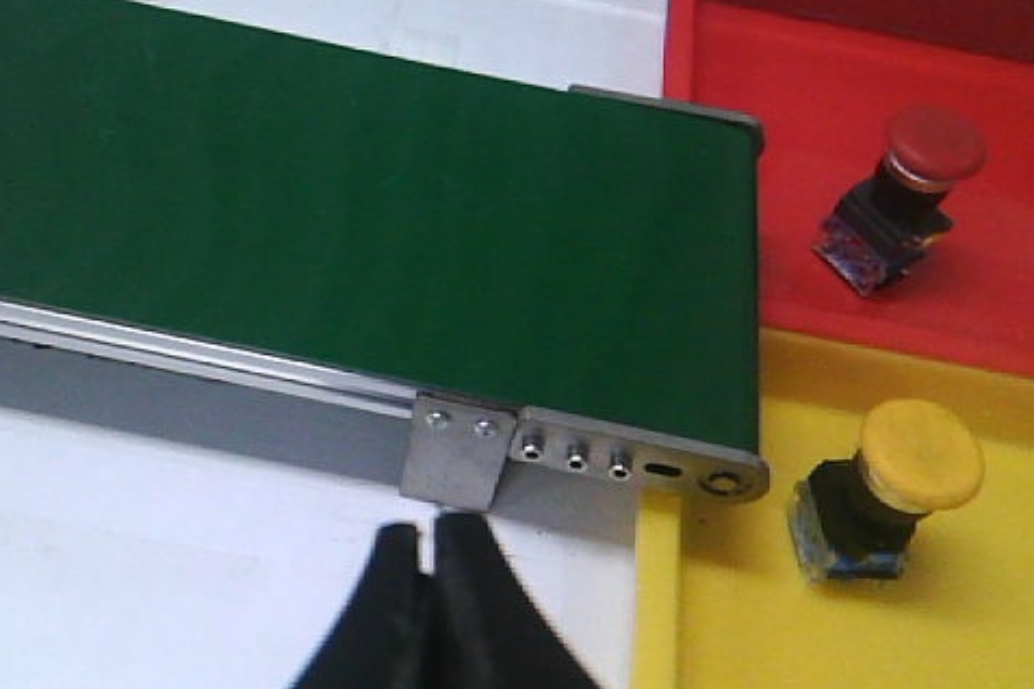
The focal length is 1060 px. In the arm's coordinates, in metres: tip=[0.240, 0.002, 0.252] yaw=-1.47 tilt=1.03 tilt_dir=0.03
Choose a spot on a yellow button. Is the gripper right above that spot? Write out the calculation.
Yellow button: pixel (922, 460)
Where the gripper would land: below the image
Error right in the image ≈ 0.166 m
Error up in the image ≈ 0.119 m
Image right, in the arm's axes = (cos(yaw), sin(yaw)) = (cos(-1.47), sin(-1.47)) = (0.101, -0.995)
Image up, in the arm's axes = (-sin(yaw), cos(yaw)) = (0.995, 0.101)
Move = error right · image right + error up · image up = 0.166 · (0.101, -0.995) + 0.119 · (0.995, 0.101) = (0.135, -0.153) m
Goal = tip + move = (0.240, 0.002) + (0.135, -0.153) = (0.375, -0.151) m
Distance to move = √(0.135² + (-0.153)²) = 0.204 m
Lined up (within 0.02 m)? 0.204 ≥ 0.02, so no
